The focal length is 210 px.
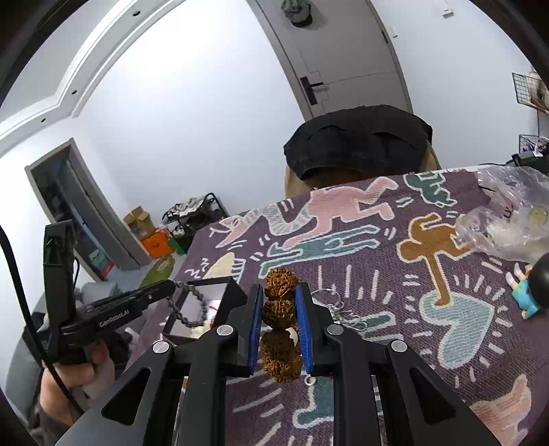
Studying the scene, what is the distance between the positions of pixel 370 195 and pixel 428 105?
1.236m

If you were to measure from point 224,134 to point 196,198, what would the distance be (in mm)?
685

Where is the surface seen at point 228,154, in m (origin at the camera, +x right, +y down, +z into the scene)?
(-0.428, -0.707, 1.711)

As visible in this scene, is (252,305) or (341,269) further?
(341,269)

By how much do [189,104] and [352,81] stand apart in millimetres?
1343

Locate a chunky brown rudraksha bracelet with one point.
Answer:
[278,323]

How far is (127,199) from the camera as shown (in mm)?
2155

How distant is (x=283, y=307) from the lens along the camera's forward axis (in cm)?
11.7

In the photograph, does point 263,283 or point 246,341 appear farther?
point 263,283

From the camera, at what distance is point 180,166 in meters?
1.827

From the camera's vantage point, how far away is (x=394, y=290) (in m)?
0.254

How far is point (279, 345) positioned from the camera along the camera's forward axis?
0.371ft

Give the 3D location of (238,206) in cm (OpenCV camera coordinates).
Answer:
(-38.8, -29.3, 203.7)

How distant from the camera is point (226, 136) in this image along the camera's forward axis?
5.290 feet

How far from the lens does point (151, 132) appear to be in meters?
1.618

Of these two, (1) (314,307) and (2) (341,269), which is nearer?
(1) (314,307)

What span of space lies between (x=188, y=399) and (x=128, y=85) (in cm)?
243.8

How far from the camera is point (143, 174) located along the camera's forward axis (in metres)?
1.912
